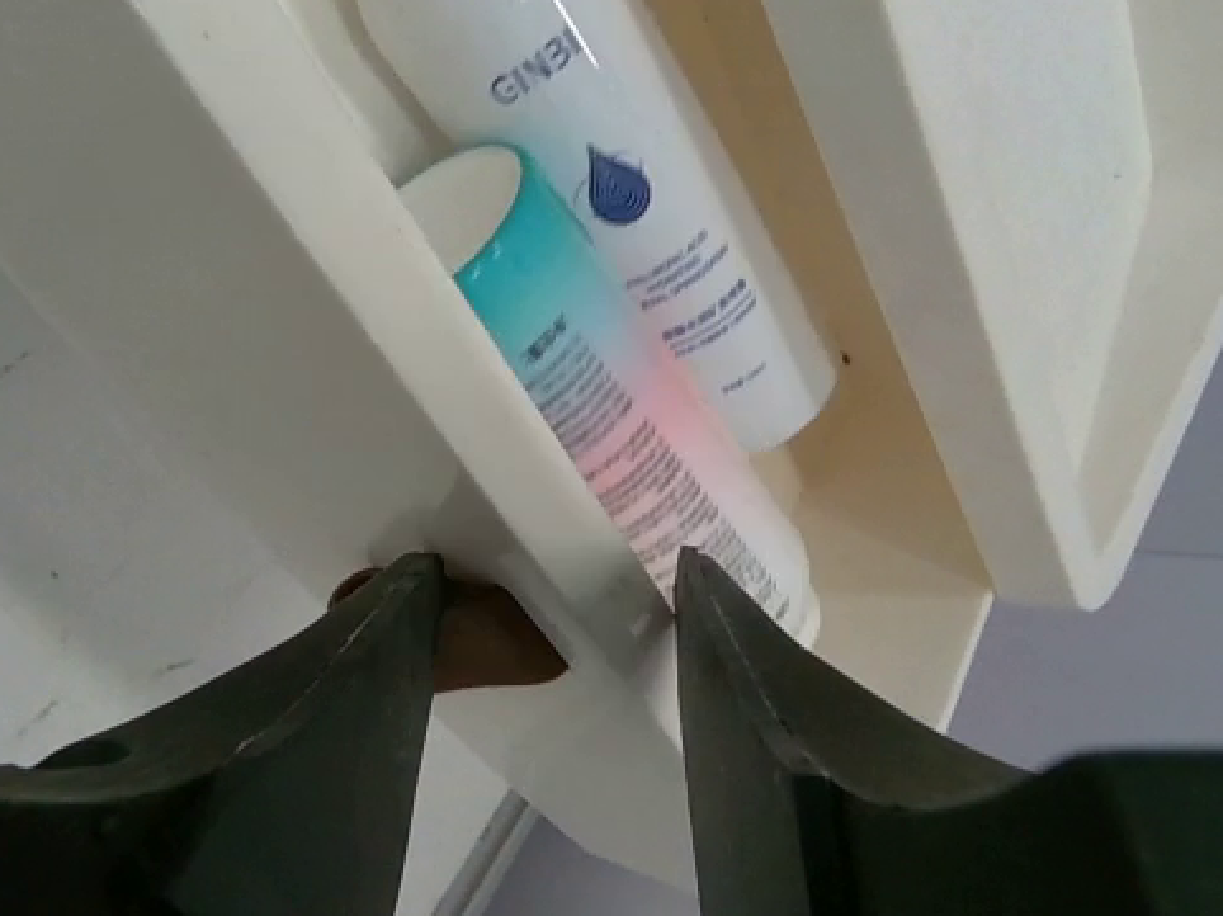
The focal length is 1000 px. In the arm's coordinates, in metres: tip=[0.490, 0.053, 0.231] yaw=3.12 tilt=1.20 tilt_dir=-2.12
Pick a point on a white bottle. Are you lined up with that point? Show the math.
White bottle: pixel (503, 8)
Where the gripper would land, going straight down: (555, 577)
Error right in the picture ~ 0.009 m (measured parallel to the ground, though from here the point appears left of the landing spot)
Error up in the picture ~ 0.098 m
Picture right, in the arm's axes = (cos(yaw), sin(yaw)) = (cos(3.12), sin(3.12)) = (-1.000, 0.022)
Picture up, in the arm's axes = (-sin(yaw), cos(yaw)) = (-0.022, -1.000)
Move = error right * picture right + error up * picture up = 0.009 * (-1.000, 0.022) + 0.098 * (-0.022, -1.000) = (-0.011, -0.098) m
New position = tip + move = (0.490, 0.053) + (-0.011, -0.098) = (0.479, -0.045) m
Length of the move = sqrt((-0.011)**2 + (-0.098)**2) = 0.099 m
Lined up (within 0.02 m)? 0.099 >= 0.02, so no
